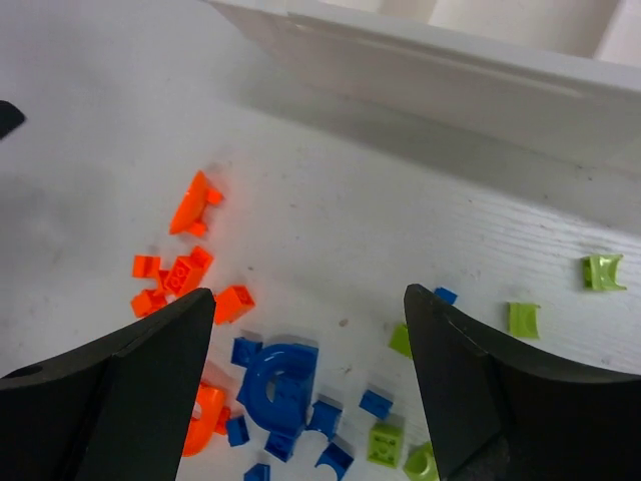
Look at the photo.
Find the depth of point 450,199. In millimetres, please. 216mm.
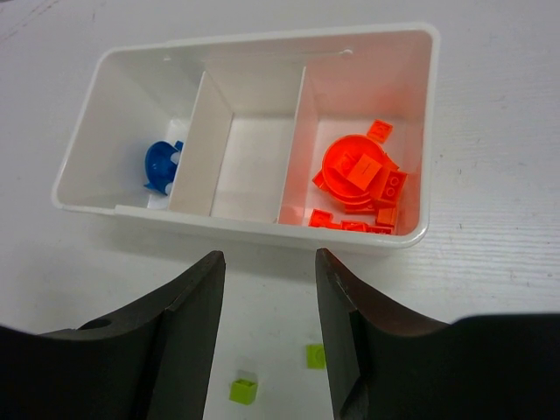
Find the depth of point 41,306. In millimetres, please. 350mm.
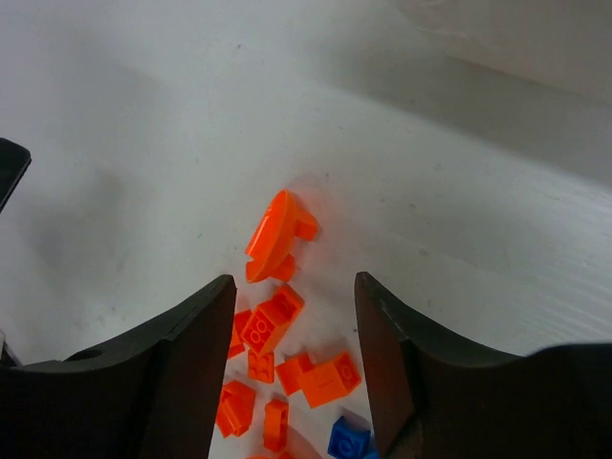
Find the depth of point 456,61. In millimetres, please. 150mm.
